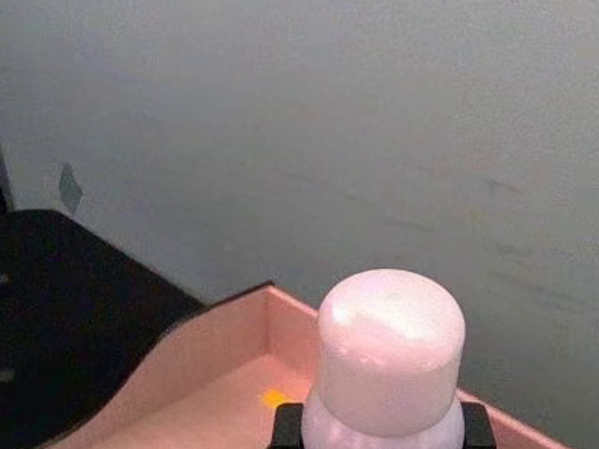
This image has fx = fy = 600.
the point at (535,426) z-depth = 0.40 m
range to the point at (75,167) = 0.80 m
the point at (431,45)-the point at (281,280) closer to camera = the point at (431,45)
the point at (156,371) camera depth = 0.37 m
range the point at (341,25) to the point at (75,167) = 0.50 m
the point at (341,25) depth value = 0.42 m
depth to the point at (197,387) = 0.40 m
